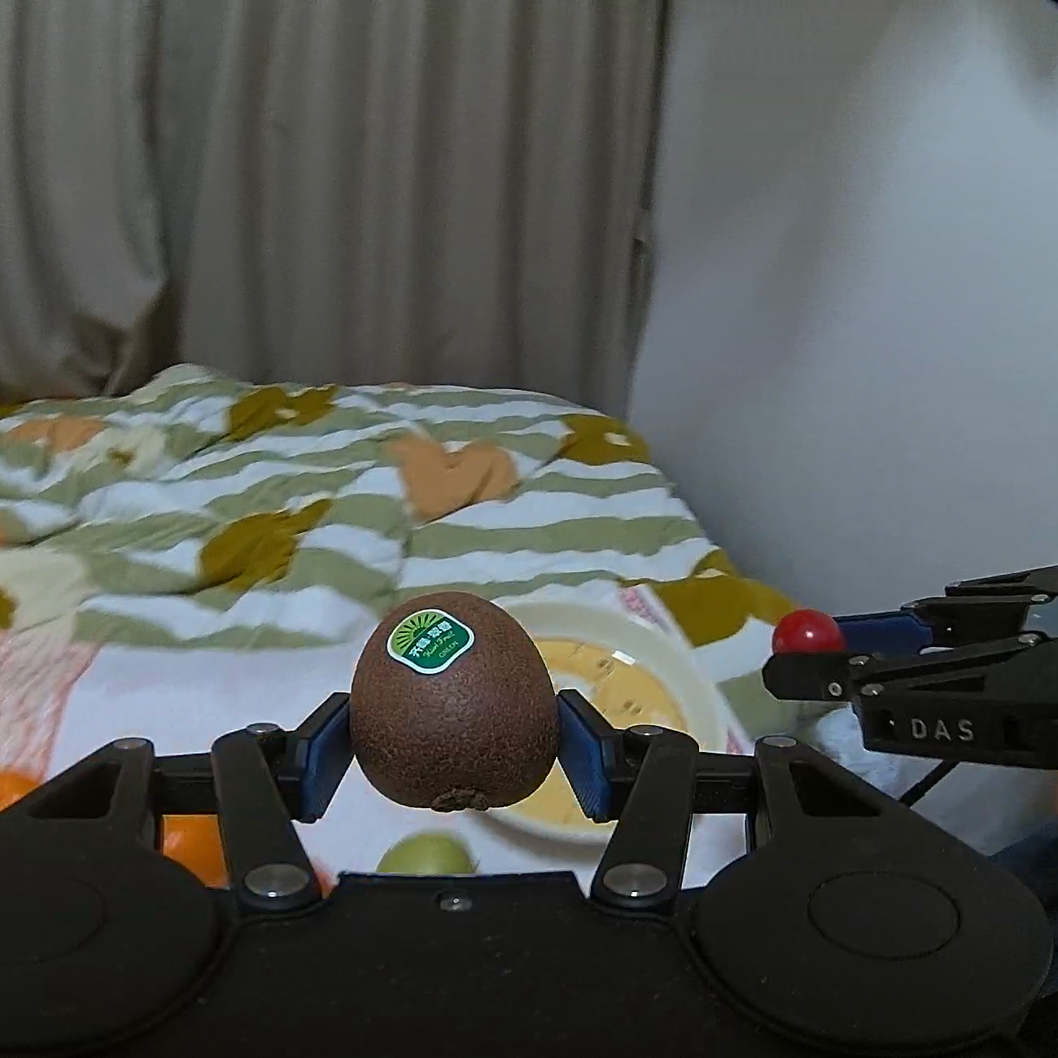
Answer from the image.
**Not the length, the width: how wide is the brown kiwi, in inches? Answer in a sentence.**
Side to side, the width of the brown kiwi is about 1.9 inches.

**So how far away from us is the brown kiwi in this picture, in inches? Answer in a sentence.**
The brown kiwi lies at roughly 5.0 inches from the camera.

